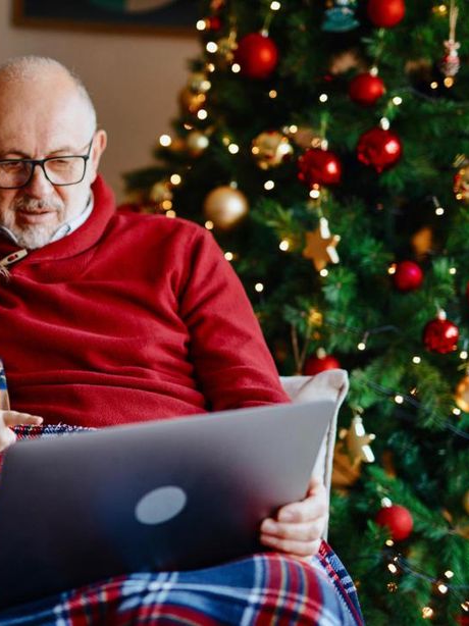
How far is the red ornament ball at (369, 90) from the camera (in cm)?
203.1
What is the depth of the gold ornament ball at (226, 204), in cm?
223.8
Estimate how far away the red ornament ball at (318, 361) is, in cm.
211.7
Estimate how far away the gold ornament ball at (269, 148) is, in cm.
216.8
